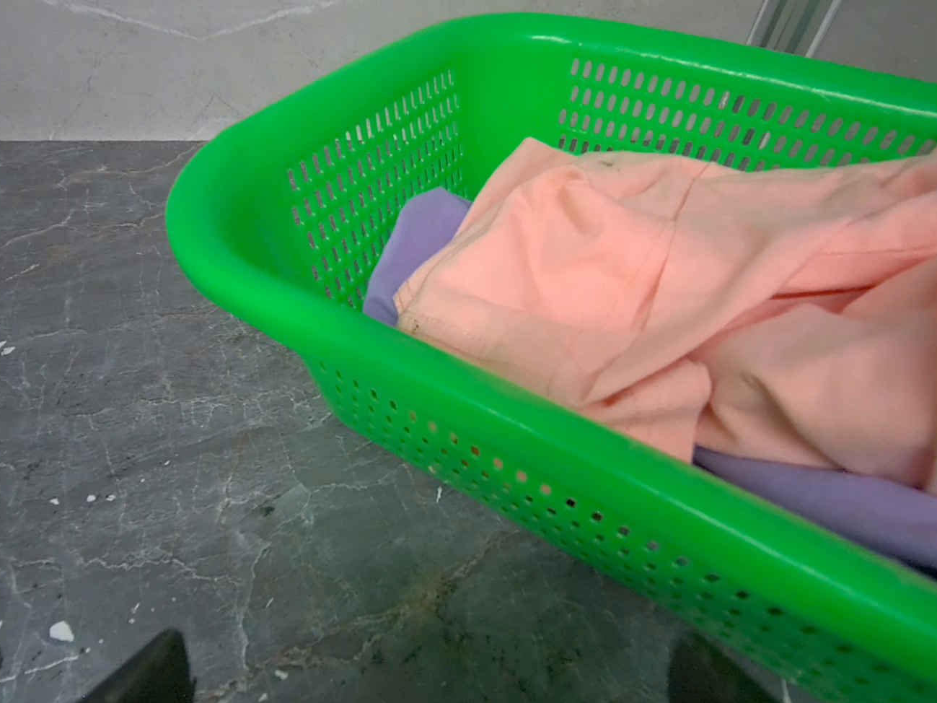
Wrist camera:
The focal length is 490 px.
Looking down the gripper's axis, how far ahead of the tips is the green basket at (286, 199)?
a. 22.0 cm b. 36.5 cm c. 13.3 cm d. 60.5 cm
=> c. 13.3 cm
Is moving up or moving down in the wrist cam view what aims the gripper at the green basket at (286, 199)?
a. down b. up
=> b. up
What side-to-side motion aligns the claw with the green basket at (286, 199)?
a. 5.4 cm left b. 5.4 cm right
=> a. 5.4 cm left
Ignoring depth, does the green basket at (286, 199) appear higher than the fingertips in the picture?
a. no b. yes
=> b. yes
